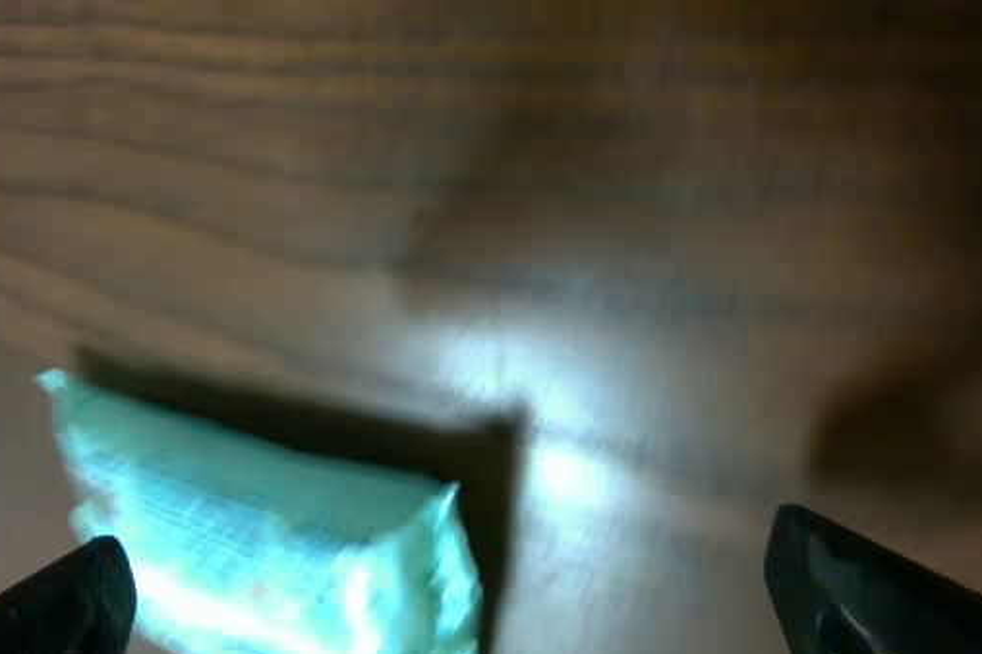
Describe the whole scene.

A crinkled, pale turquoise packet with blurry printing lies at the lower left of a brown wooden surface, casting a dark shadow. Light reflects brightly off the surface near the middle, and dark gripper tips poke in at both lower corners. The picture is quite blurry.

How far away from the fingertips is the blurred green packet near (275,552)? Give it in metres.

0.046 metres.

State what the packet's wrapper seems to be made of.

It seems to be made of thin, shiny plastic film.

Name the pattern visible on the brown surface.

Wavy wood grain lines

